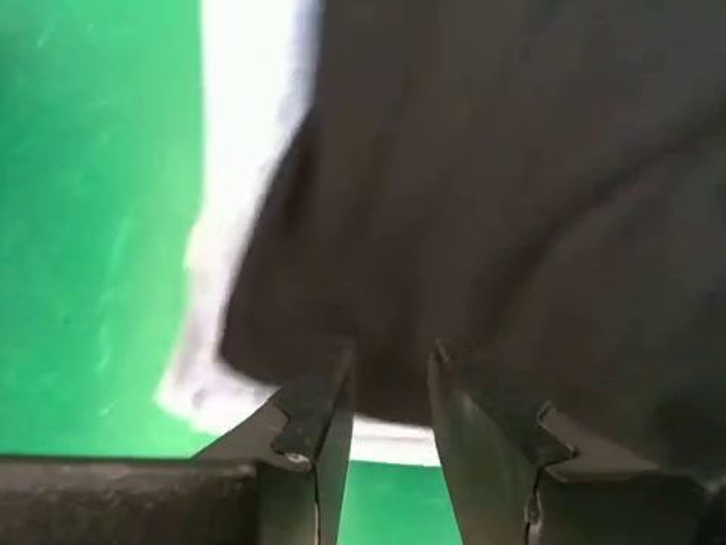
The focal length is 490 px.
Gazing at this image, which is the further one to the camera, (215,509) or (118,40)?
(118,40)

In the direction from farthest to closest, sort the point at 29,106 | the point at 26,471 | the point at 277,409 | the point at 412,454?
the point at 29,106, the point at 412,454, the point at 277,409, the point at 26,471

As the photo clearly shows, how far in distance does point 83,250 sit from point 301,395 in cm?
17.4

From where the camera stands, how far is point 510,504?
0.064 metres

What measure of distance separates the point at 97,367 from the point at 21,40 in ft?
0.577

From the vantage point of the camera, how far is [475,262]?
0.181 m

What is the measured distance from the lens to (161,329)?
7.70 inches

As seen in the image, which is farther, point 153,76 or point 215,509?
point 153,76

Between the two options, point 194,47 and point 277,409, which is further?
point 194,47

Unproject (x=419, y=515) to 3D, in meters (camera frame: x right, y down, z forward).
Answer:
(0.020, 0.085, 0.171)

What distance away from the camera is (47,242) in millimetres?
207

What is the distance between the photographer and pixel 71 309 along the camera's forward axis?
198 millimetres

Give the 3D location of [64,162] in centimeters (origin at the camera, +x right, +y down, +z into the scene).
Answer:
(-13.9, -5.1, 21.7)

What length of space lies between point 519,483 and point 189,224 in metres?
0.181

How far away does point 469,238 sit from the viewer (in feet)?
0.600

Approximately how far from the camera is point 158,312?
19.8cm

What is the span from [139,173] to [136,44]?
0.071 m

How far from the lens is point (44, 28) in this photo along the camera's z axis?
0.239 m

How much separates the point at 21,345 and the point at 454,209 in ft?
0.606

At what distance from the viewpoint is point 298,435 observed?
0.063m

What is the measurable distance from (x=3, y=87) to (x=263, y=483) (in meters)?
0.278

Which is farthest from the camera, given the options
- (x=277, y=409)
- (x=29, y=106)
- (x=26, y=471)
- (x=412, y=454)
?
(x=29, y=106)

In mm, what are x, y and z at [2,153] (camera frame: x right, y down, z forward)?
(-171, -56, 219)
